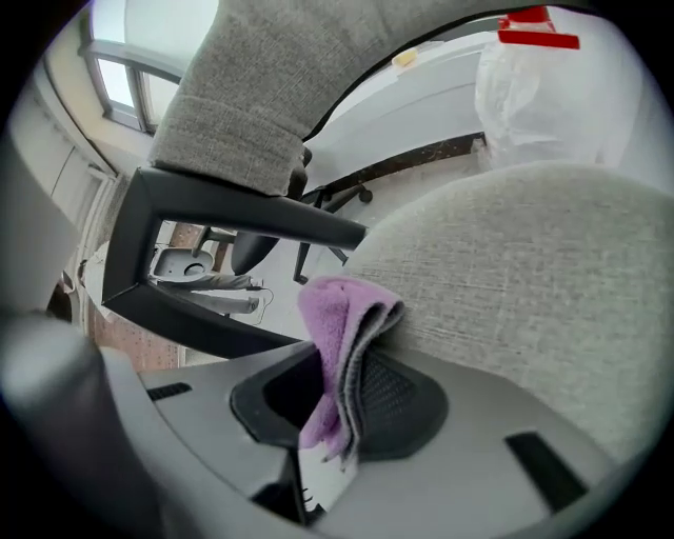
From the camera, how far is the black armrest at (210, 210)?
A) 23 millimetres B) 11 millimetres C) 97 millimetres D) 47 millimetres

C)

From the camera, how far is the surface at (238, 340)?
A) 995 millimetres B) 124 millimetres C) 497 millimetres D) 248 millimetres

B)

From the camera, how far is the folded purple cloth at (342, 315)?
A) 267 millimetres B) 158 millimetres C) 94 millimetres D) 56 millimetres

C)

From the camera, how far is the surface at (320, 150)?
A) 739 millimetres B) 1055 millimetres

A)

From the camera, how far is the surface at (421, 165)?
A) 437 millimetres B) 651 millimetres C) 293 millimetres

B)

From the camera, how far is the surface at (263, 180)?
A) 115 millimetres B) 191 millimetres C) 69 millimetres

A)

